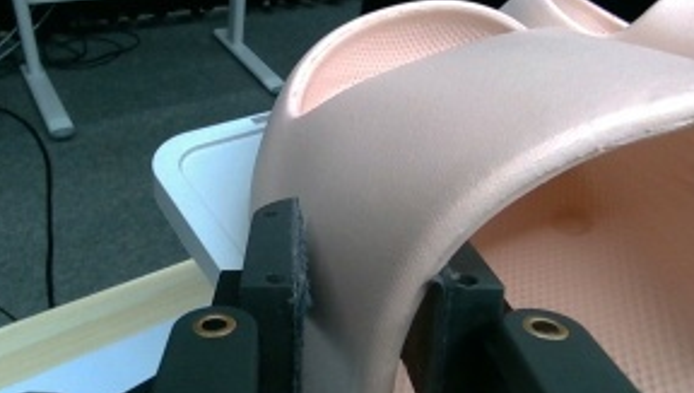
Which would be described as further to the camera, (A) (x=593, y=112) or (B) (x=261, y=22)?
(B) (x=261, y=22)

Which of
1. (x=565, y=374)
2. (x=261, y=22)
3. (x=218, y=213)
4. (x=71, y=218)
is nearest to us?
(x=565, y=374)

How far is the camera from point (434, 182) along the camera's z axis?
0.09m

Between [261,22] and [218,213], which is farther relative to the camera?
[261,22]

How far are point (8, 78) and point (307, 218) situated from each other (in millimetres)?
1945

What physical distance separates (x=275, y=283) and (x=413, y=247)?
2.2cm

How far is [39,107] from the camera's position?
151.6 cm

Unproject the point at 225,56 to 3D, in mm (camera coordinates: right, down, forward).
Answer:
(-476, -543, 2013)

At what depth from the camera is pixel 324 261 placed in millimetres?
97

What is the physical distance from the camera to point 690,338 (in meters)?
0.17

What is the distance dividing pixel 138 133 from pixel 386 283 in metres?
1.63

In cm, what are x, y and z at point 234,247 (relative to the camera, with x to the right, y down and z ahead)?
(-3.5, 1.6, 15.9)

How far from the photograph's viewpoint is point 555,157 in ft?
0.26

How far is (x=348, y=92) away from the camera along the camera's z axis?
0.14 m

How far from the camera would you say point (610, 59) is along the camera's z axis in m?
0.10

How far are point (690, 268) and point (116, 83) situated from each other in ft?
6.10

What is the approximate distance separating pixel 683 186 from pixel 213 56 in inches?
79.13

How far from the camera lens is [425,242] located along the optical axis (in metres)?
0.08

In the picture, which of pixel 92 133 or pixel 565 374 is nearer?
pixel 565 374

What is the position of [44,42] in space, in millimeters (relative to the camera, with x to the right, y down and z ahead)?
(-1119, -572, 1848)

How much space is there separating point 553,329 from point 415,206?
2.6 centimetres

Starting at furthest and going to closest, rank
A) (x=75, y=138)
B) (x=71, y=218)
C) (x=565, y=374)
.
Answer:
(x=75, y=138) → (x=71, y=218) → (x=565, y=374)

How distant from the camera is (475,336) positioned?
0.08 metres
